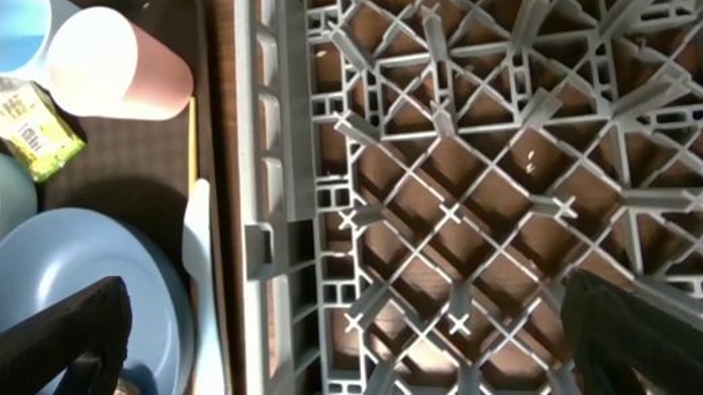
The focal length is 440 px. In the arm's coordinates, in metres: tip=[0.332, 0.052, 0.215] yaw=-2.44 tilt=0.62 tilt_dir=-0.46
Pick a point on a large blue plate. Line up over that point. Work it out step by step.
Large blue plate: pixel (68, 248)
Going straight down, the gripper lands at: (428, 242)
Gap right in the image ~ -0.302 m
Gap up in the image ~ -0.015 m
Image right, in the arm's axes = (cos(yaw), sin(yaw)) = (cos(-2.44), sin(-2.44)) = (-0.764, -0.645)
Image up, in the arm's axes = (-sin(yaw), cos(yaw)) = (0.645, -0.764)
Move = gap right * image right + gap up * image up = -0.302 * (-0.764, -0.645) + (-0.015) * (0.645, -0.764) = (0.221, 0.206) m
Goal = tip + move = (0.332, 0.052) + (0.221, 0.206) = (0.553, 0.258) m
Length of the move = sqrt(0.221**2 + 0.206**2) = 0.302 m
Lined up already (within 0.02 m)? 0.302 >= 0.02, so no
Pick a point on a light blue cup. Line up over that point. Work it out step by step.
Light blue cup: pixel (23, 11)
Going straight down, the gripper lands at: (428, 242)
Gap right in the image ~ -0.305 m
Gap up in the image ~ 0.173 m
Image right, in the arm's axes = (cos(yaw), sin(yaw)) = (cos(-2.44), sin(-2.44)) = (-0.764, -0.645)
Image up, in the arm's axes = (-sin(yaw), cos(yaw)) = (0.645, -0.764)
Move = gap right * image right + gap up * image up = -0.305 * (-0.764, -0.645) + 0.173 * (0.645, -0.764) = (0.345, 0.065) m
Goal = tip + move = (0.332, 0.052) + (0.345, 0.065) = (0.677, 0.117) m
Length of the move = sqrt(0.345**2 + 0.065**2) = 0.351 m
Lined up already (within 0.02 m)? 0.351 >= 0.02, so no
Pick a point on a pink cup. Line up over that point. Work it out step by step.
Pink cup: pixel (119, 77)
Going straight down, the gripper lands at: (428, 242)
Gap right in the image ~ -0.204 m
Gap up in the image ~ 0.111 m
Image right, in the arm's axes = (cos(yaw), sin(yaw)) = (cos(-2.44), sin(-2.44)) = (-0.764, -0.645)
Image up, in the arm's axes = (-sin(yaw), cos(yaw)) = (0.645, -0.764)
Move = gap right * image right + gap up * image up = -0.204 * (-0.764, -0.645) + 0.111 * (0.645, -0.764) = (0.227, 0.047) m
Goal = tip + move = (0.332, 0.052) + (0.227, 0.047) = (0.559, 0.099) m
Length of the move = sqrt(0.227**2 + 0.047**2) = 0.232 m
Lined up already (within 0.02 m)? 0.232 >= 0.02, so no
